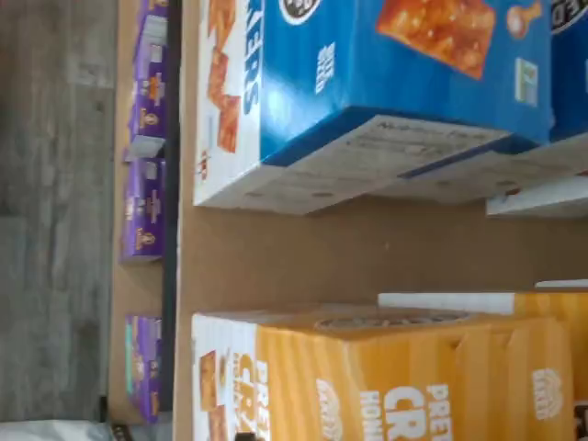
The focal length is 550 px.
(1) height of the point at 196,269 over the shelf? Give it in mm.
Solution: 0 millimetres.
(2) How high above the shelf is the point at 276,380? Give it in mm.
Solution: 158 millimetres.
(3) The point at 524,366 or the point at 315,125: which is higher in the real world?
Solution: The point at 524,366.
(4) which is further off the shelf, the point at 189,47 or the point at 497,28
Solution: The point at 497,28.
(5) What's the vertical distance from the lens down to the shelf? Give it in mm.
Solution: 340 millimetres.
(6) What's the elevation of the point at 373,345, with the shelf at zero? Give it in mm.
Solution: 216 millimetres.
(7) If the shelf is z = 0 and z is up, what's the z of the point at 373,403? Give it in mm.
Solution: 218 millimetres.
